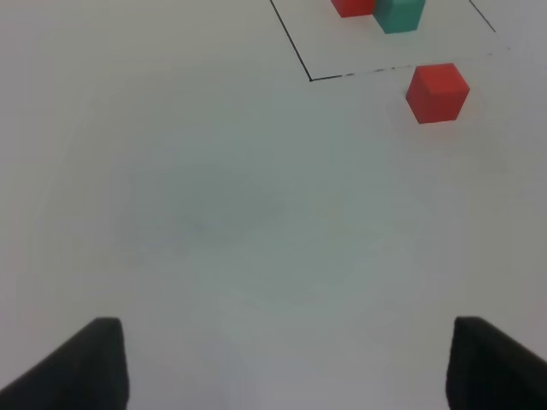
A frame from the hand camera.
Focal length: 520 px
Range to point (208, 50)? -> It's roughly 56.3 cm from the lens.
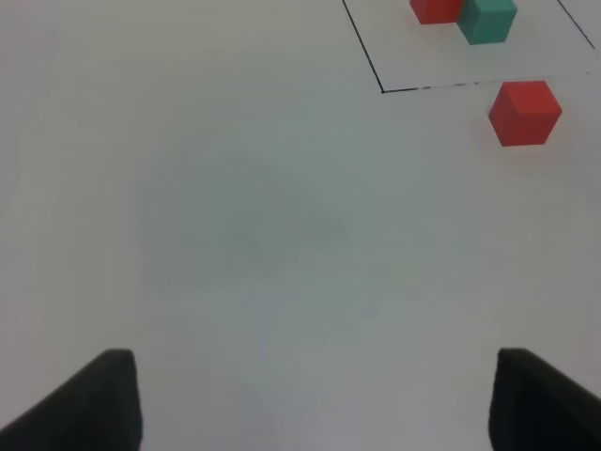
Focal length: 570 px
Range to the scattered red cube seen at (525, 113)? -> It's roughly 47.5 cm from the lens.
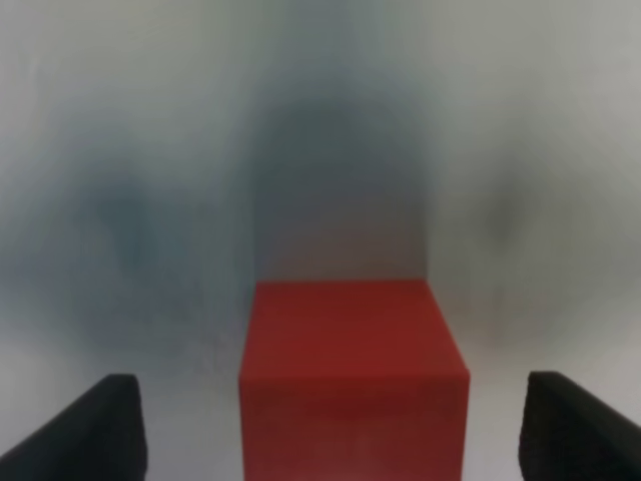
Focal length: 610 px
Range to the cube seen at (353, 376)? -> It's roughly 11.0 cm from the lens.
